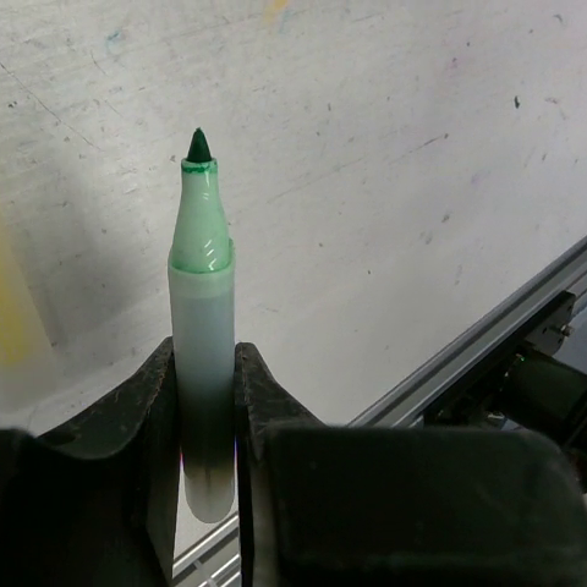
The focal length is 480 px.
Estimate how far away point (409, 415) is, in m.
0.35
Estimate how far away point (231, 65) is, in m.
0.16
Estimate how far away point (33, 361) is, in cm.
14.7
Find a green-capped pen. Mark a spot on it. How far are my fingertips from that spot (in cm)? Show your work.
Where the fingertips would meet: at (212, 352), depth ≈ 14.9 cm
Green-capped pen: at (202, 263), depth ≈ 9.7 cm
Ahead = object depth - fingertip depth = 9.7 - 14.9 = -5.2 cm
Right of the fingertips ≈ 0.0 cm
Down from the fingertips ≈ -2.4 cm
Straight-line distance = √(ahead² + right² + down²) = √((-5.2)² + 0.0² + (-2.4)²) = 5.7 cm
